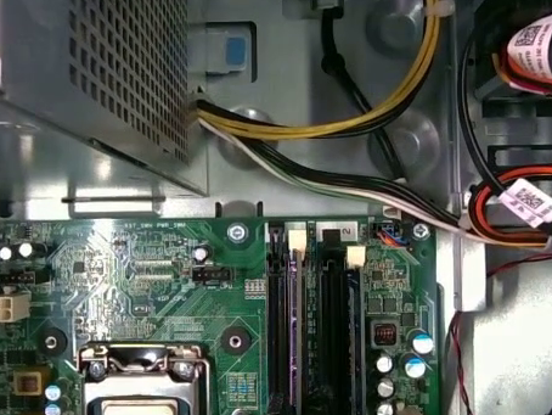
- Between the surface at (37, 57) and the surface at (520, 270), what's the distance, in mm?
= 200
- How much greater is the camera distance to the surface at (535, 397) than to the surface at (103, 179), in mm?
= 69
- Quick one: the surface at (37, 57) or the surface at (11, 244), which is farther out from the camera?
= surface at (11, 244)
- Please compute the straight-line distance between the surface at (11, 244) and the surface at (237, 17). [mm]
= 133
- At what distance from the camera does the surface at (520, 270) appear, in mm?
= 203
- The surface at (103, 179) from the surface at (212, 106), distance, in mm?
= 63
